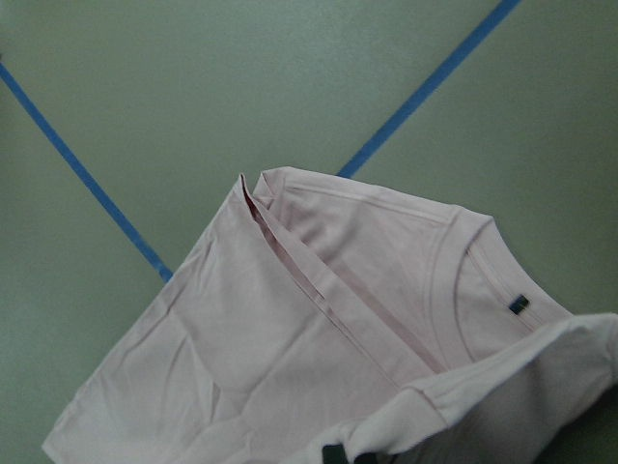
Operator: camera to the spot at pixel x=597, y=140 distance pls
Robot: 290 mm
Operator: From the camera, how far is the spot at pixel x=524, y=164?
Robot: 301 mm
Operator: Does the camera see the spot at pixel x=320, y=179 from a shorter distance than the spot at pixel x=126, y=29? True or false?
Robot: true
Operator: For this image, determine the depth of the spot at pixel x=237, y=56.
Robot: 368 mm
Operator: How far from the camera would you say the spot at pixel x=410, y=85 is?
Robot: 327 mm
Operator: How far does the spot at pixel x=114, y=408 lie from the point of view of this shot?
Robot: 377 mm
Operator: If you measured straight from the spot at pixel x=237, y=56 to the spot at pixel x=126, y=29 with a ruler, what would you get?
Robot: 118 mm
